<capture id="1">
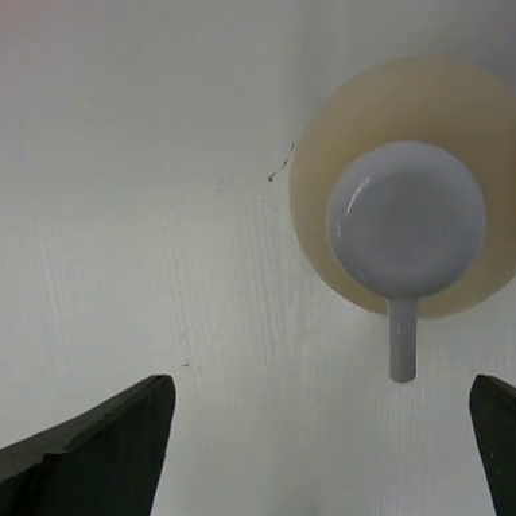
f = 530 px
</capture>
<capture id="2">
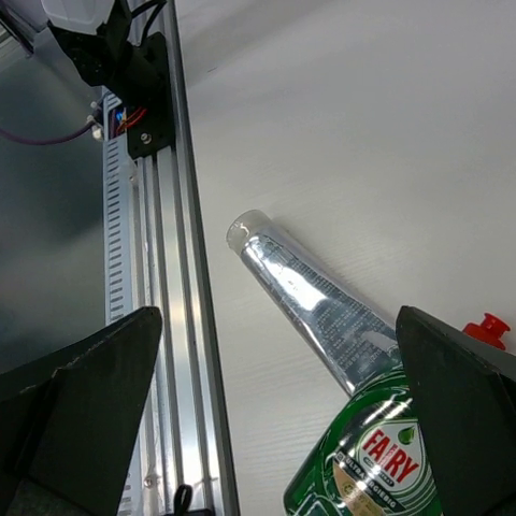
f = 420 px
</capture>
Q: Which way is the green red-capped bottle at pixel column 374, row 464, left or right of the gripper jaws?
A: right
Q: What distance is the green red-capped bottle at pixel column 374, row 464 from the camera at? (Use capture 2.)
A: 286 mm
